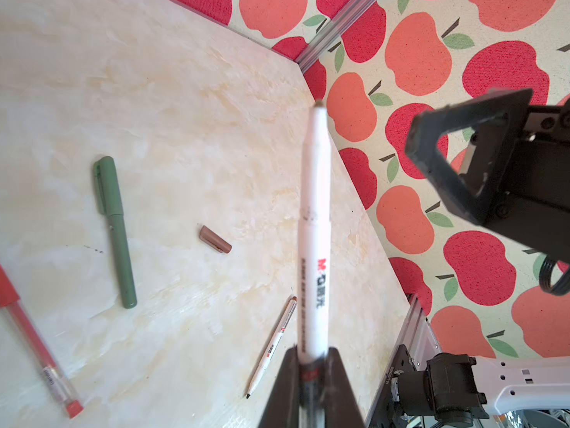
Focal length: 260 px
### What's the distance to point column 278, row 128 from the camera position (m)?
About 0.539 metres from the camera.

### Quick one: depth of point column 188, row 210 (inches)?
Close to 12.7 inches.

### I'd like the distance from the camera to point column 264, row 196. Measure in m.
It's roughly 0.427 metres from the lens.

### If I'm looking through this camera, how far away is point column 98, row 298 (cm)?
Around 23.4 centimetres.

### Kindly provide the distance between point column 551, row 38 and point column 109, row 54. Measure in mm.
Approximately 773 millimetres.

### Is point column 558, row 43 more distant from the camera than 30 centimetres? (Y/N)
Y.

